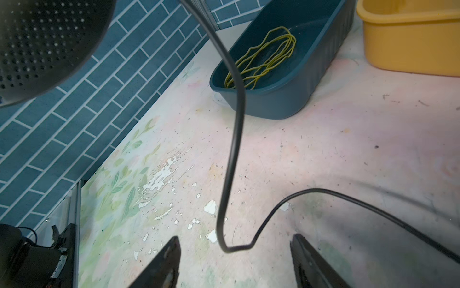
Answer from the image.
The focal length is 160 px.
From the yellow tub near [411, 30], the jaws are off to the left as seen in the photo.
the depth move for the blue tray near [318, 21] to reach the yellow tub near [411, 30], relative to the camera, is closer
To line up with the gripper, the blue tray near [318, 21] must be moved to the left in this image.
Gripper direction (vertical, image) to get closer to the blue tray near [318, 21]: up.
best vertical move in the frame to get away from the yellow tub near [411, 30]: down
